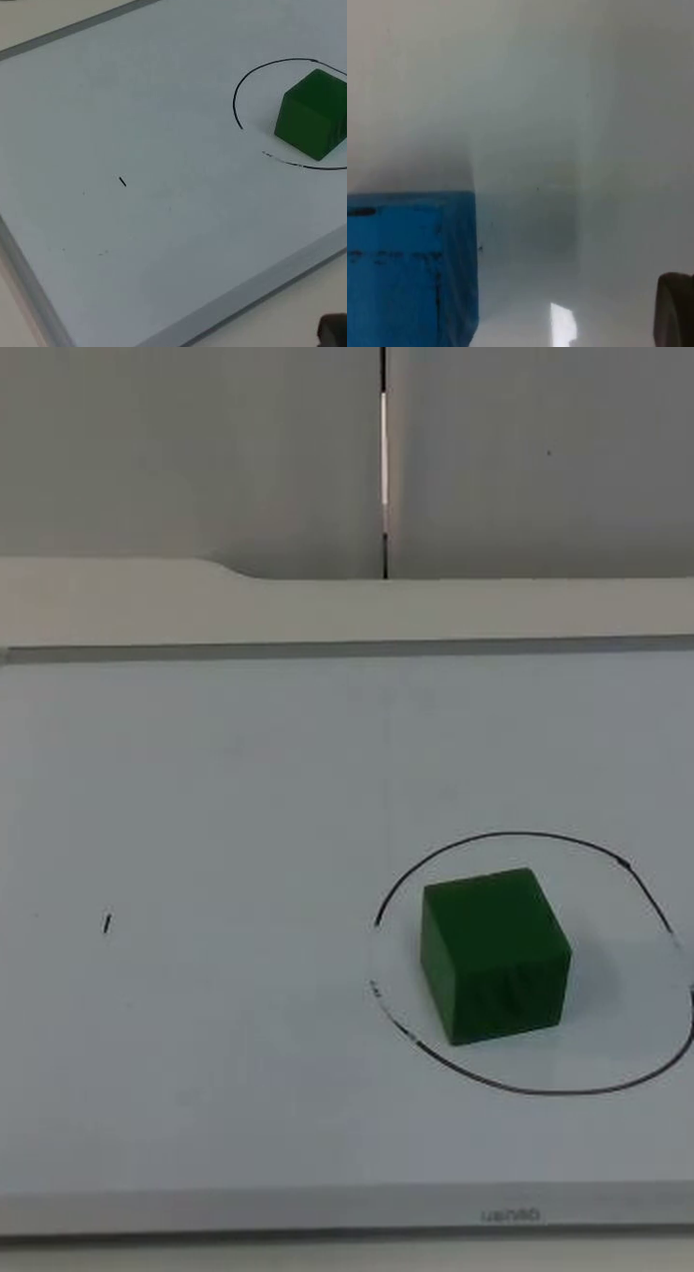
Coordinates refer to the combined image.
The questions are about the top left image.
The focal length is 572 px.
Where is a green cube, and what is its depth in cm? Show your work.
Pixel: (318, 113)
Endpoints: (298, 149), (336, 77)
Size in pixels = sqrt((336 - 298)^2 + (149 - 77)^2) = 81 px
Physical size: about 6.9 cm
Distance from the camera = focal length * physical size / size in pixels = 572 * 6.9 / 81 = 48.7 cm
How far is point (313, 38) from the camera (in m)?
0.625
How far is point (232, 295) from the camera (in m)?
0.429
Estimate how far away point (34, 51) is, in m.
0.633
